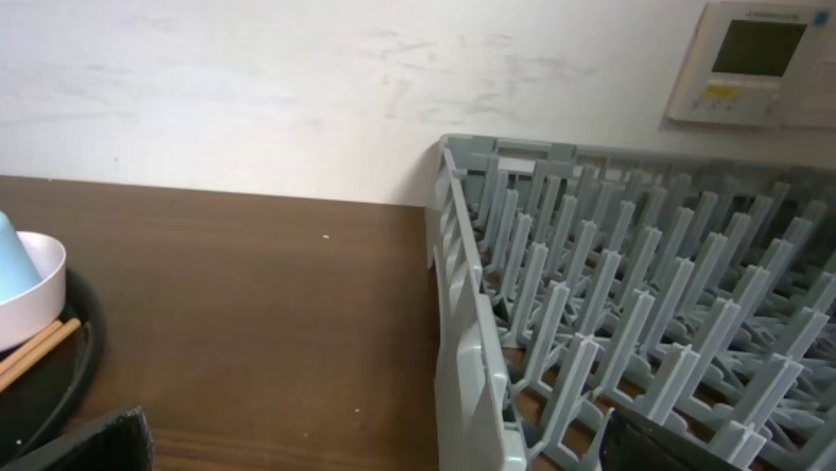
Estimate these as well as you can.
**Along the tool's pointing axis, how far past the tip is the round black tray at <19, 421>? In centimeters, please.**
15

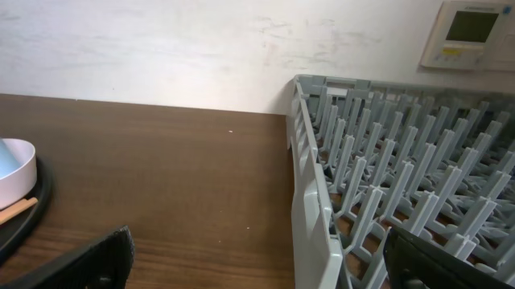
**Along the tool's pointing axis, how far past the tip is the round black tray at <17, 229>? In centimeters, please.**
15

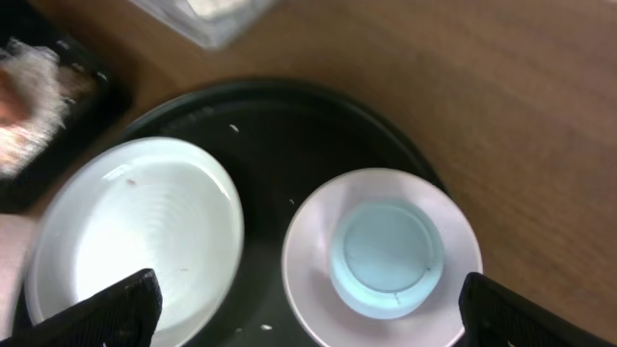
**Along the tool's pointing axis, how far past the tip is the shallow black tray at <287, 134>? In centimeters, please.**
21

